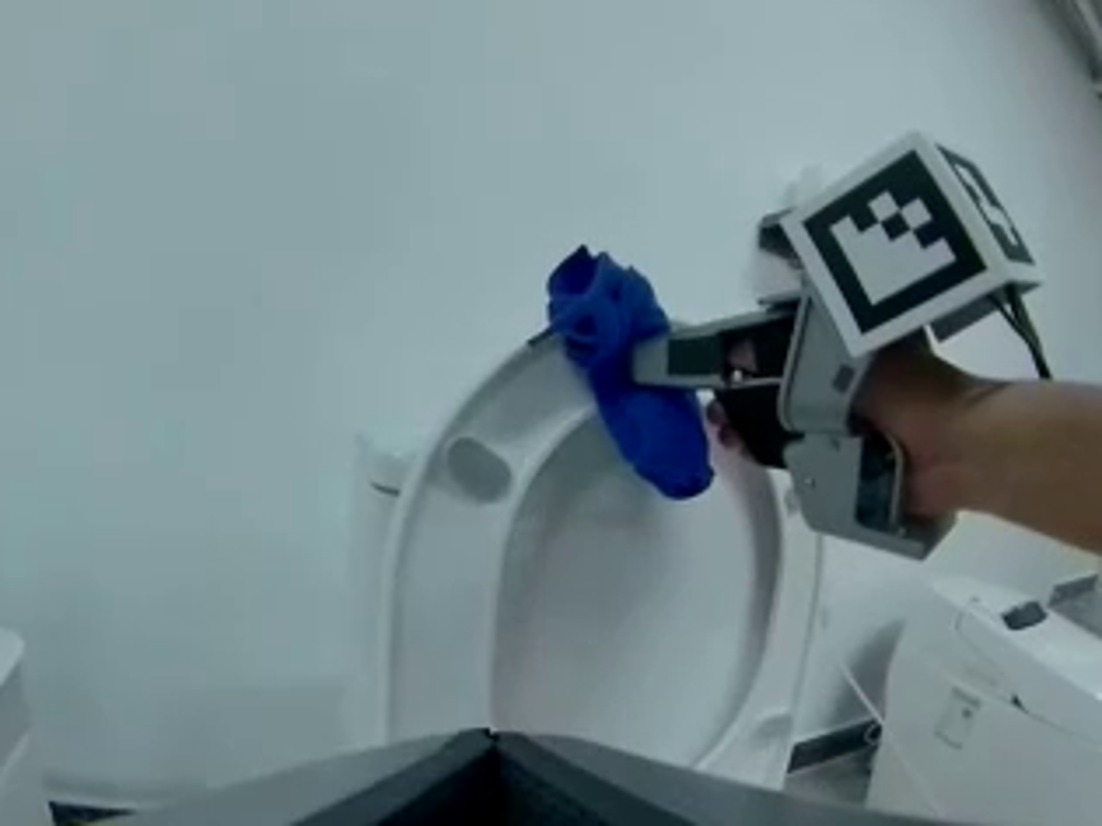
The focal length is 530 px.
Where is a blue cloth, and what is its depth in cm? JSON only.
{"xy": [606, 309], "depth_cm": 28.5}
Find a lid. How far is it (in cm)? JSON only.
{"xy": [561, 596], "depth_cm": 32.3}
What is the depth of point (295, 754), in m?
0.697
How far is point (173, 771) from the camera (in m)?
0.653
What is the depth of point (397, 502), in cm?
30.3
